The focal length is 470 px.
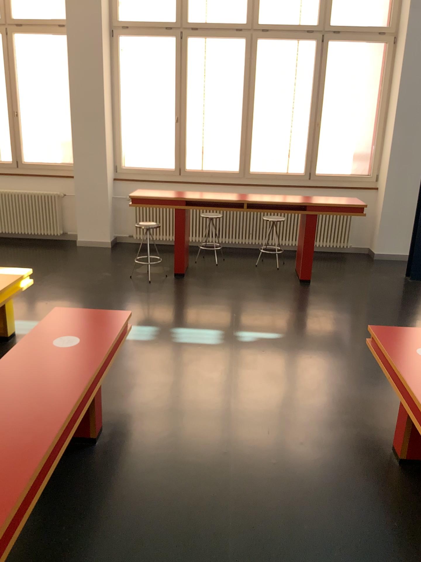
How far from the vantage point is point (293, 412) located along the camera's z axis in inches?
109

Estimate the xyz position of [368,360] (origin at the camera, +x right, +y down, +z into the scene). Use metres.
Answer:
(1.16, 0.62, 3.44)

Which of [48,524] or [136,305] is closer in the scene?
[48,524]

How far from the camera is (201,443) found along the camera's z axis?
97.7 inches

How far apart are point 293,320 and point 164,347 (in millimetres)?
1224

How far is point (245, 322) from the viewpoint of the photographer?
406 centimetres

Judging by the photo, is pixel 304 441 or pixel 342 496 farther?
pixel 304 441

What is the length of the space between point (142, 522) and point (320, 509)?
779mm

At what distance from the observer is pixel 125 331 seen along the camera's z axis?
287 cm

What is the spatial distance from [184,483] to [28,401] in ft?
2.65

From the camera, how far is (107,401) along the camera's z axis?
280cm

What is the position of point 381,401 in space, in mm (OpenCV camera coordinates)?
(1059, 781, 2896)

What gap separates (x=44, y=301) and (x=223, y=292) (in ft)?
5.76

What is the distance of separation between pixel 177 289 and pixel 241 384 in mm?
1918

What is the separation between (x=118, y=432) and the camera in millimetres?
2531

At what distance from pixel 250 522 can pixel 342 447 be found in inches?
29.0

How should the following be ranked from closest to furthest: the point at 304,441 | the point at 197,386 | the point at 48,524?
the point at 48,524 → the point at 304,441 → the point at 197,386

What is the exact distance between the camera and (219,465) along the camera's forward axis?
2.33 meters

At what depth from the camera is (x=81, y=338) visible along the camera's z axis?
2615 millimetres

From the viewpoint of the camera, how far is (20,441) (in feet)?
5.76

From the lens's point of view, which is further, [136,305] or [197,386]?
[136,305]

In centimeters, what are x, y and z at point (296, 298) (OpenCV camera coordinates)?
(85, 23, 464)

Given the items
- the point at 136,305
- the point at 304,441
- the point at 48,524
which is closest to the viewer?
the point at 48,524
